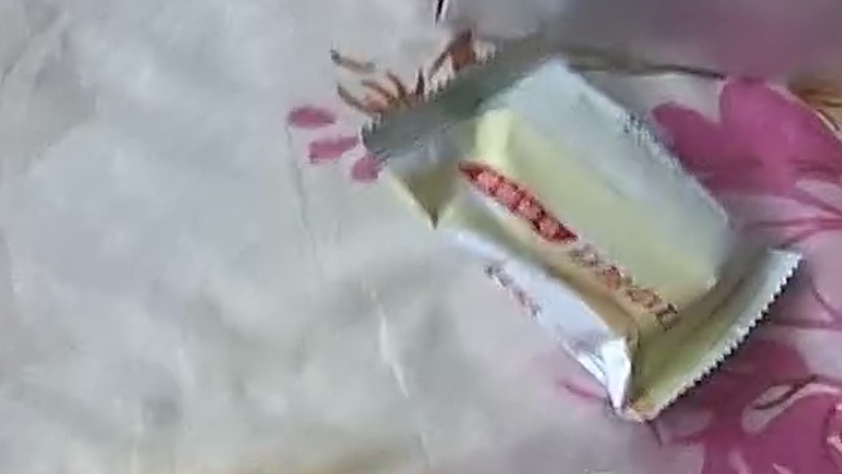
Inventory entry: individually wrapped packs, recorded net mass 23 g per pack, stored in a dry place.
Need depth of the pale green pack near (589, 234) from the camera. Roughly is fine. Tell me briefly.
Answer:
About 237mm.
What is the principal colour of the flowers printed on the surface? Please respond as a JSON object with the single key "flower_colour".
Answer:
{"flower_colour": "pink"}
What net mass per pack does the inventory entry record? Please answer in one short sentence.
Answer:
The recorded net mass is 23 g per pack.
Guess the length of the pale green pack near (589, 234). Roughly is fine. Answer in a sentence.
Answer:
I make the pale green pack near (589, 234) about 86mm.
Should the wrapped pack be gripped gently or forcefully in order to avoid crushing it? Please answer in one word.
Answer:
Gently
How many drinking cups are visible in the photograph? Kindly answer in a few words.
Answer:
No drinking cups
